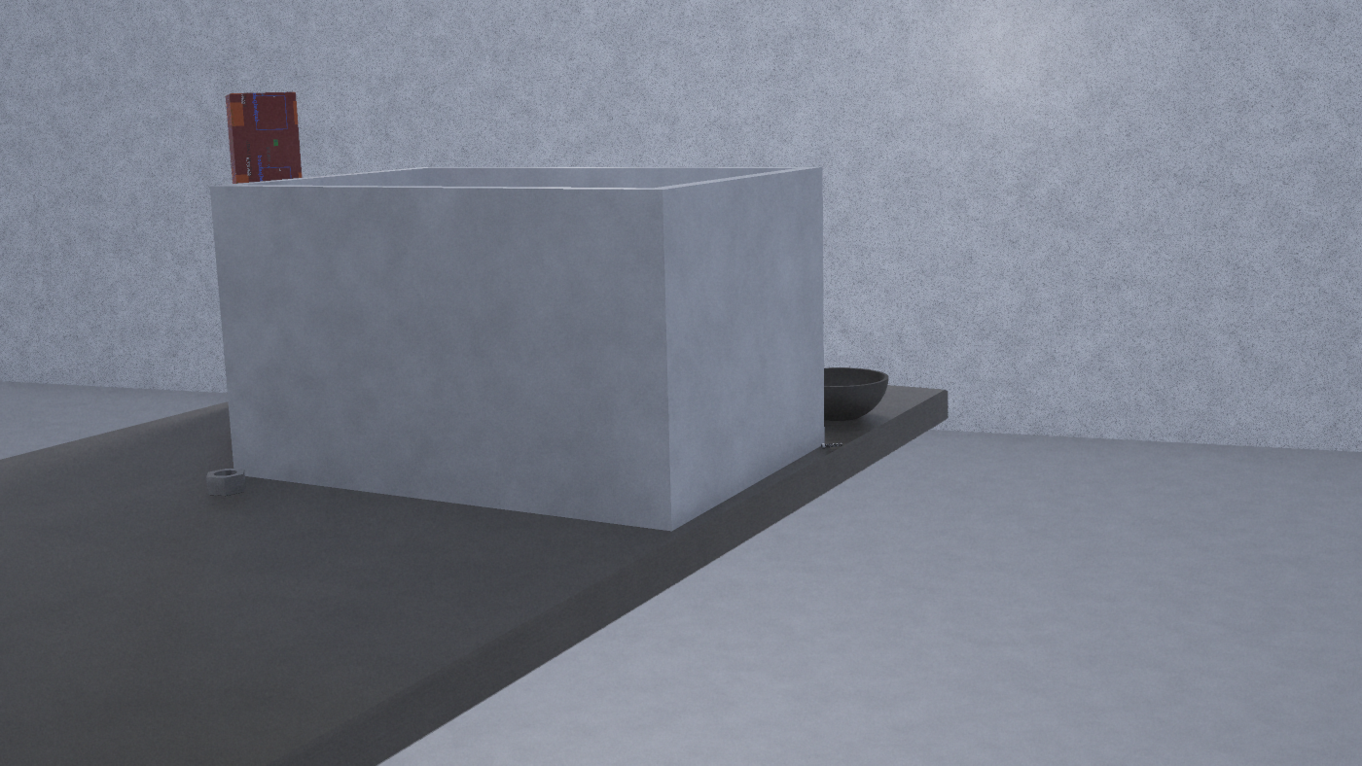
Checking the point at (x=371, y=52) against the bowl at (x=851, y=397), the farther from the camera turns out to be the point at (x=371, y=52).
Depth comparison of the point at (x=763, y=729) and the point at (x=458, y=417): the farther is the point at (x=763, y=729).
The point at (x=371, y=52) and the bowl at (x=851, y=397) sit about 12.5 feet from each other.
From the camera's viewpoint, the closer of the point at (x=538, y=449) and the point at (x=1324, y=554) is the point at (x=538, y=449).
Of the pair the point at (x=657, y=105) and the point at (x=775, y=383), the one farther out is the point at (x=657, y=105).
The point at (x=1324, y=554) lies at a distance from the point at (x=763, y=729) of about 4.8 feet.
